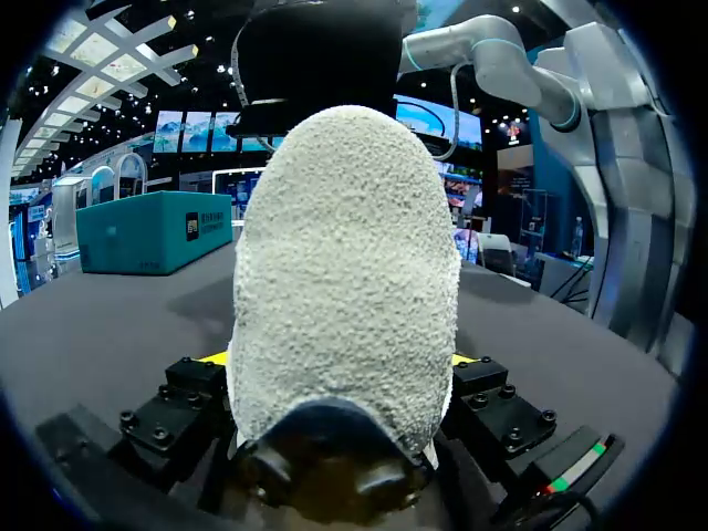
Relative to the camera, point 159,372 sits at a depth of 0.113 m.
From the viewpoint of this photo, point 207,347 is 0.154 m away.
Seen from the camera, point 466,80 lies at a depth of 2.896 m.
